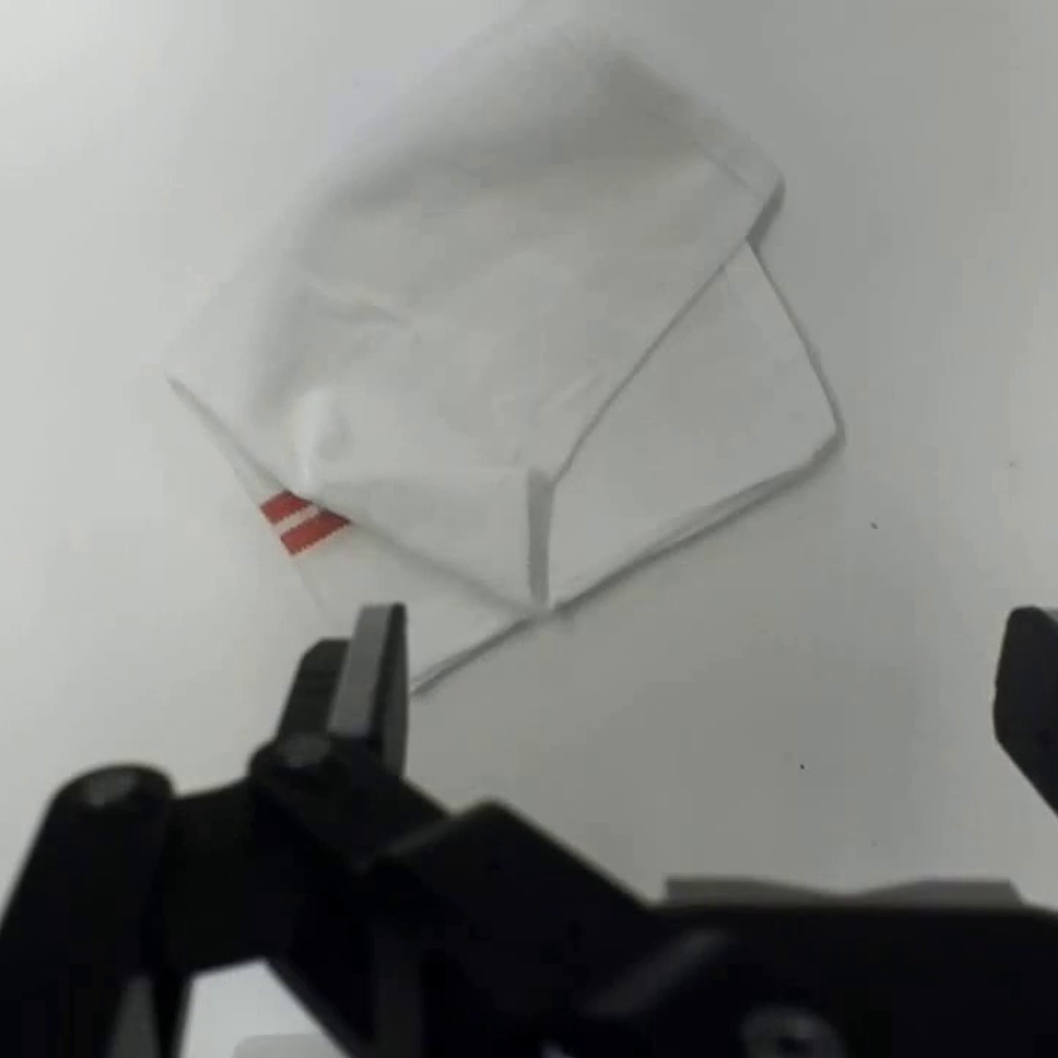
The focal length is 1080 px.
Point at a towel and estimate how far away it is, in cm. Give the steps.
Pixel: (488, 362)
Edges: (259, 507), (772, 167)
Size in pixels = √((772 − 259)² + (507 − 167)²) = 615 px
Physical size ≈ 23.8 cm
Distance = focal length × physical size ÷ size in pixels = 1080 × 23.8 ÷ 615 = 41.8 cm
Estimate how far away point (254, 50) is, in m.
0.408
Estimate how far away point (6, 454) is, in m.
0.446
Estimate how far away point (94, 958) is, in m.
0.085
